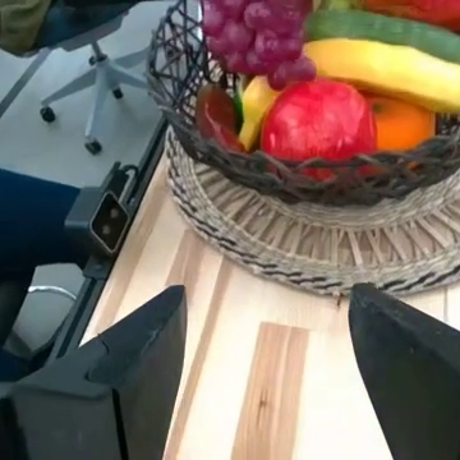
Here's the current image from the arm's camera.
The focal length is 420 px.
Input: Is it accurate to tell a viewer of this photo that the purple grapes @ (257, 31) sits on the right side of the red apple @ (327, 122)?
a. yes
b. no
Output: b
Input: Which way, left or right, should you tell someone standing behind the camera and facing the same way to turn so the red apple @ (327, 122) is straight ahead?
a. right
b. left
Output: a
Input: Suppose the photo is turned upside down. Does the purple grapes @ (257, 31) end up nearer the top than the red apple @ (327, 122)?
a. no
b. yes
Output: a
